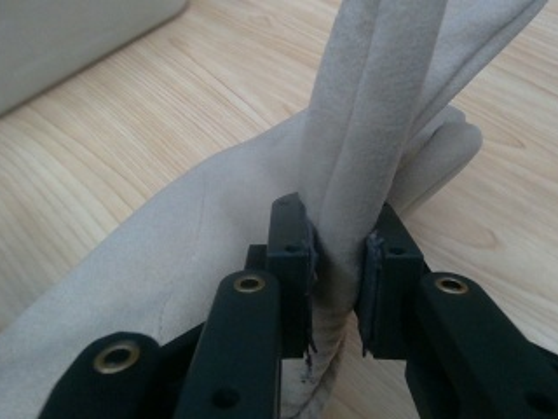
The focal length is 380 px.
distance from camera to the spot at (246,311)? Tell me briefly.
About 65 millimeters from the camera.
distance from camera to the spot at (319,212)? Tell me briefly.
About 91 millimeters from the camera.
distance from camera to the spot at (368,367)? Tell me briefly.
About 148 millimeters from the camera.
